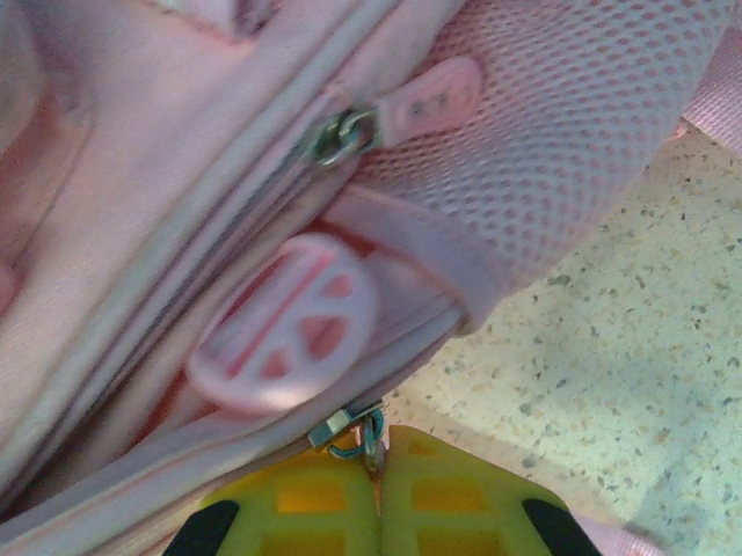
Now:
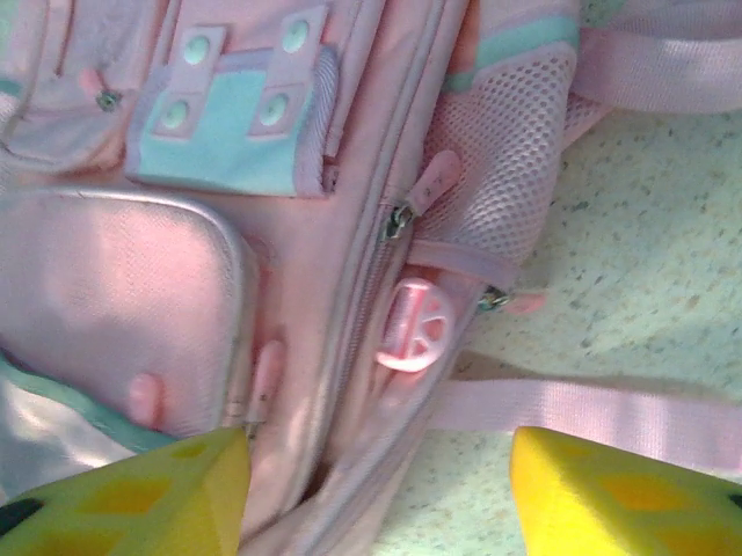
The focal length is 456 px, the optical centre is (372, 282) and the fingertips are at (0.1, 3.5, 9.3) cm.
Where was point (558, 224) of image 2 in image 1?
[528, 296]
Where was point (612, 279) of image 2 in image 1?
[578, 386]
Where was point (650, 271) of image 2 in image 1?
[623, 386]
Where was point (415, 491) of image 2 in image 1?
out of view
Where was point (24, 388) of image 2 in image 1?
out of view
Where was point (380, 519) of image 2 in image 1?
out of view
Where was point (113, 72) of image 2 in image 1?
out of view
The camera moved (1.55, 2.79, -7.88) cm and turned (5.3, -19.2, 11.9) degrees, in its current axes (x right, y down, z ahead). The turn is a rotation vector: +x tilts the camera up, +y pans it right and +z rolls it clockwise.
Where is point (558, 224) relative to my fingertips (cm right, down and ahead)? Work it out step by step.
In image 1: (528, 296)
Lens distortion: small
Without the rotation = (528, 296) rotated by (-5.3, 19.2, -11.9) degrees = (734, 288)
Shift in x = 734 - 558 = 176 px
Pixels from centre = 734 - 372 = 362 px
Depth = (focal length * move right - pixels from centre * move ahead) / shift = (456 * 1.55 - 362 * (-7.88)) / 176 = (706.8 - (-2852.56)) / 176 = 3559.36 / 176 = 20.2 cm
Right of the camera = (x - centre x) * depth / focal length = (558 - 372) * 20.2 / 456 = 8.2 cm
Down from the camera = (y - centre y) * depth / focal length = (224 - 282) * 20.2 / 456 = -2.6 cm
From the fingertips = (right, down, depth) - fingertips = (8.2, -2.6, 20.2) - (0.1, 3.5, 9.3) = (8.1, -6.1, 10.9) cm
Is that point where the fingertips would close? no
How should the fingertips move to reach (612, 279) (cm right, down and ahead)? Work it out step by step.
In image 1: (578, 386)
Lens distortion: small
Without the rotation = (578, 386) rotated by (-5.3, 19.2, -11.9) degrees = (844, 389)
Shift in x = 844 - 612 = 232 px
Pixels from centre = 844 - 372 = 472 px
Depth = (focal length * move right - pixels from centre * move ahead) / shift = (456 * 1.55 - 472 * (-7.88)) / 232 = (706.8 - (-3719.36)) / 232 = 4426.16 / 232 = 19.1 cm
Right of the camera = (x - centre x) * depth / focal length = (612 - 372) * 19.1 / 456 = 10.1 cm
Down from the camera = (y - centre y) * depth / focal length = (279 - 282) * 19.1 / 456 = -0.1 cm
From the fingertips = (right, down, depth) - fingertips = (10.1, -0.1, 19.1) - (0.1, 3.5, 9.3) = (10.0, -3.6, 9.8) cm
Is that point where the fingertips would close? no
